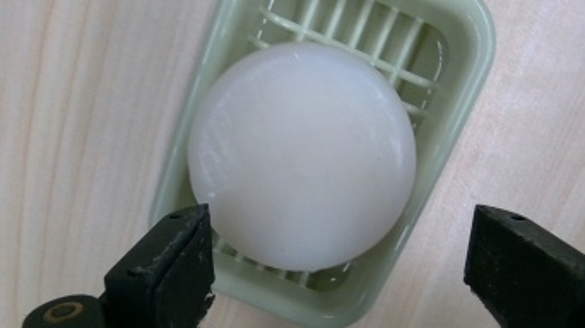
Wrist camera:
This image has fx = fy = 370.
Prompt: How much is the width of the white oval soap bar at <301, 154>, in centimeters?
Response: about 6.3 centimeters

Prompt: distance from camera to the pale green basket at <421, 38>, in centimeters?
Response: about 13.2 centimeters

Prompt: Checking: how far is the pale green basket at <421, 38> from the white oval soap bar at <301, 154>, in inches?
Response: about 2.7 inches

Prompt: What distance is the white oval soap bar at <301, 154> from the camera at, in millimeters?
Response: about 104 millimeters

